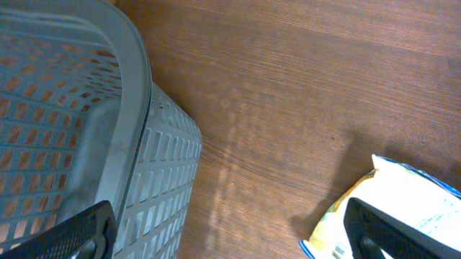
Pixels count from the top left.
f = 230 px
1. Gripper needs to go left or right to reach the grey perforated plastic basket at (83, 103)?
left
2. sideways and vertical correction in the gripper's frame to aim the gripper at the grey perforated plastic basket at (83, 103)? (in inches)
10.5 to the left, 2.7 down
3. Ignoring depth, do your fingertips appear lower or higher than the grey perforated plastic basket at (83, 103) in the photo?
lower
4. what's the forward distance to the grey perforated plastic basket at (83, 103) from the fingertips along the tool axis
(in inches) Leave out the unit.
12.8
